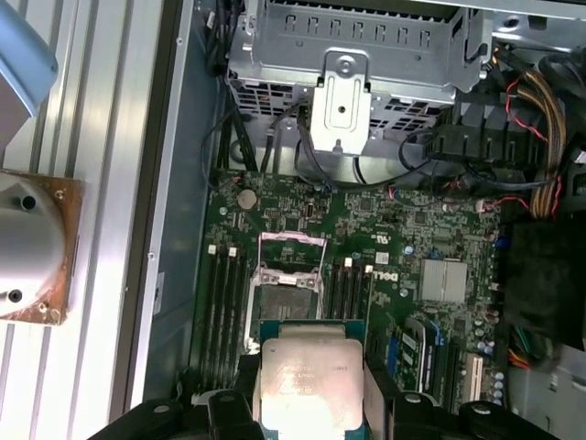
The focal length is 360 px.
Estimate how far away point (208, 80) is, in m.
0.323
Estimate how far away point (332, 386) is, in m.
0.150
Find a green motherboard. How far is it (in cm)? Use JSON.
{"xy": [399, 261], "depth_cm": 37.6}
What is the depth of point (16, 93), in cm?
22.9
